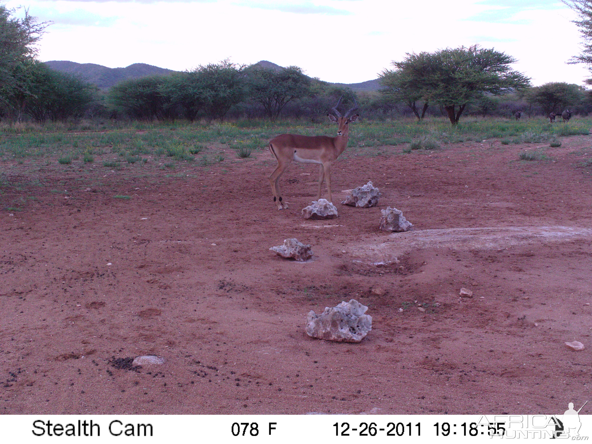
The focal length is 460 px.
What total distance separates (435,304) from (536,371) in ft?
4.87

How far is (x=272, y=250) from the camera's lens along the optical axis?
607 cm

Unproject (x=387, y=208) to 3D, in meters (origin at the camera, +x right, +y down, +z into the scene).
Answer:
(1.52, -0.23, 7.62)

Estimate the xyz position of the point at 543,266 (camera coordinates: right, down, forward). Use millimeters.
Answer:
(3006, 537, 5562)

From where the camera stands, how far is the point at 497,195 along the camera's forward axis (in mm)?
9727

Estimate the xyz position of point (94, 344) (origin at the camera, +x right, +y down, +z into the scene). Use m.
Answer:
(-1.61, 0.98, 3.66)

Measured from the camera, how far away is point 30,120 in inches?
1309

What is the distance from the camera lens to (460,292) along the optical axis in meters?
4.93

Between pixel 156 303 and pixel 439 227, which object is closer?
pixel 156 303

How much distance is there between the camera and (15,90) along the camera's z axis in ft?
86.7

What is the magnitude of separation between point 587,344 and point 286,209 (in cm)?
591

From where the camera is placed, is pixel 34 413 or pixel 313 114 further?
pixel 313 114

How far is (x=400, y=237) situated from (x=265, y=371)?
3.90 metres

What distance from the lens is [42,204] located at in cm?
861

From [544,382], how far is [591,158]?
476 inches

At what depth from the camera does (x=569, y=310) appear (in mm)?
4348

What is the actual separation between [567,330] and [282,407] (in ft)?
8.70

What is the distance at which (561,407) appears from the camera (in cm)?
279

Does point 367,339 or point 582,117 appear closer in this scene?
point 367,339

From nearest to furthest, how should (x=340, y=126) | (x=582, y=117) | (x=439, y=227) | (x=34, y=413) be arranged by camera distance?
(x=34, y=413)
(x=439, y=227)
(x=340, y=126)
(x=582, y=117)

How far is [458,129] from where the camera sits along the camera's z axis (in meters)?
22.4

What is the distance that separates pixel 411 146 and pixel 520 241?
1053 cm

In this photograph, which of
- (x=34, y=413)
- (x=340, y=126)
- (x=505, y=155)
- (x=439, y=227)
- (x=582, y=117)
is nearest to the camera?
(x=34, y=413)
